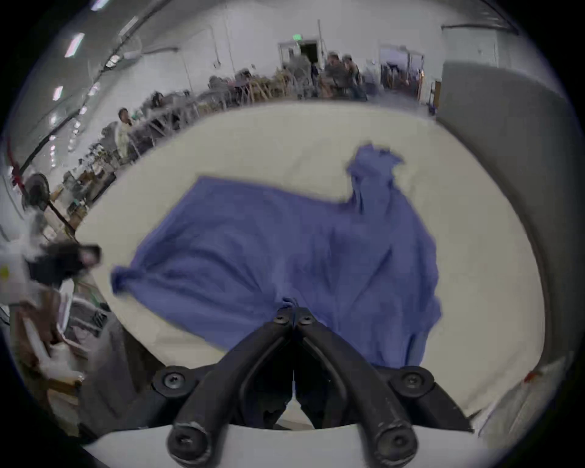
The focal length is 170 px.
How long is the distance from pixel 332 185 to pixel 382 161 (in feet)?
0.59

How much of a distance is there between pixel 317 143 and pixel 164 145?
1027 millimetres

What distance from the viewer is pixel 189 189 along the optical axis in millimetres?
394

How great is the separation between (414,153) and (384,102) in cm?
442.8

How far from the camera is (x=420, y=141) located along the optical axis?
0.46 metres

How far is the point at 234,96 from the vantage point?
376.8 centimetres

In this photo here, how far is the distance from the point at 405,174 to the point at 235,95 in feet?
17.91

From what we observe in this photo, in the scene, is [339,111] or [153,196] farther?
[339,111]

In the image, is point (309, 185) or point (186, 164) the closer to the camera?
point (309, 185)

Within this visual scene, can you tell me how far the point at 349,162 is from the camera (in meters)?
0.38

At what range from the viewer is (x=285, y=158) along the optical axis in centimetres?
42.0

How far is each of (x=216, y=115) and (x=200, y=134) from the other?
59.4cm

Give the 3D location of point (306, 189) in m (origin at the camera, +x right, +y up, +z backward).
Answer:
(0.027, 0.088, -0.333)

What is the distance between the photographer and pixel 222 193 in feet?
1.17

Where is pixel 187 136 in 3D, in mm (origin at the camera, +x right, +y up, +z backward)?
(-625, 583, -802)

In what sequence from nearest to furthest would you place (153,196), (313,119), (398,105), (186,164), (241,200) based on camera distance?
(241,200), (153,196), (186,164), (313,119), (398,105)

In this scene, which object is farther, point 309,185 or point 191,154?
point 191,154

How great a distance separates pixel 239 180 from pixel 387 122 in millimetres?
702

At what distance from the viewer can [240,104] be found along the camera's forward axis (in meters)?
3.97

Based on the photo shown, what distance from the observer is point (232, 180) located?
0.39m

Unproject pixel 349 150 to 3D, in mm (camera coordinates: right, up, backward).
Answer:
(157, 229, -422)

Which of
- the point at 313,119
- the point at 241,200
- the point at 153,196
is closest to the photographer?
the point at 241,200

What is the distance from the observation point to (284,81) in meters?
3.84
